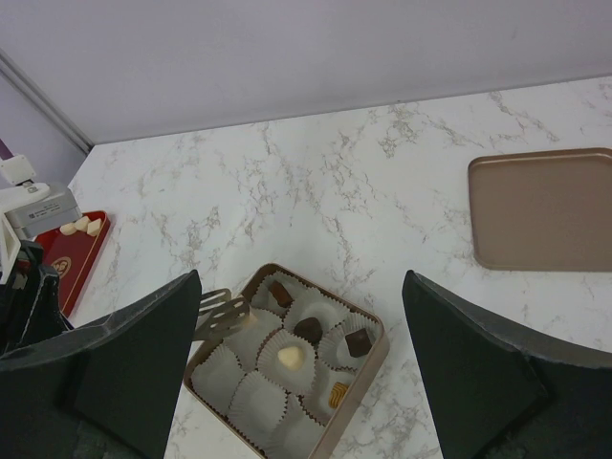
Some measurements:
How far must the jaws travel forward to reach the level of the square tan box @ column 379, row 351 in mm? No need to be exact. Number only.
82
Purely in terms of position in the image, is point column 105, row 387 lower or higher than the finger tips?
Lower.
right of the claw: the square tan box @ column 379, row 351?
Yes.
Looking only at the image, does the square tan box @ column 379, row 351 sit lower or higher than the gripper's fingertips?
Lower.
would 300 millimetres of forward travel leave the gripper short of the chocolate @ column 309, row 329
No.
